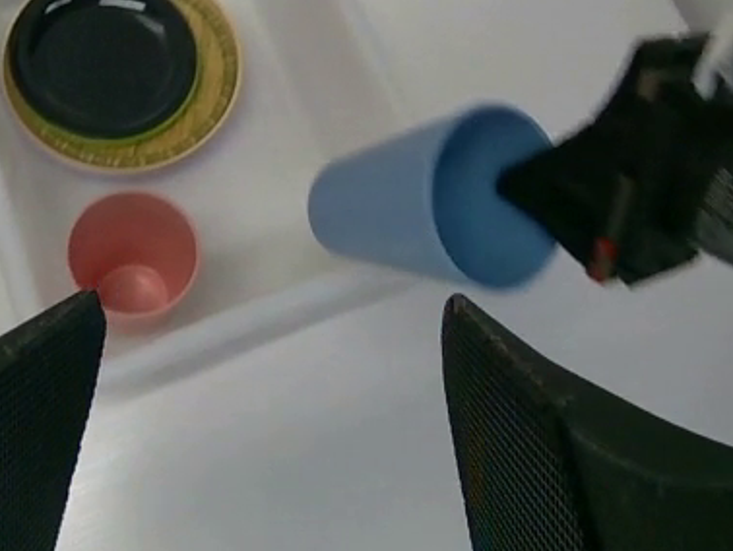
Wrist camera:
Prompt: Is the surface at <270, 165> farther from the camera than the surface at <101, 517>, or is it the other way around?
Response: The surface at <270, 165>.

Prompt: In this image, which is closer: the surface at <590, 495> or the surface at <421, 321>?
Response: The surface at <590, 495>.

Prompt: Work out how far the surface at <466, 88> is from the camera's viewpoint. (Unit: centimetres)
Response: 74.3 centimeters.

Prompt: Guess how far the surface at <410, 538> is from the lens. (Unit: centimetres)
Response: 62.0 centimeters.

Prompt: Estimate the distance from the camera to the surface at <84, 400>. (Unit: centimetres)
Response: 13.1 centimeters.

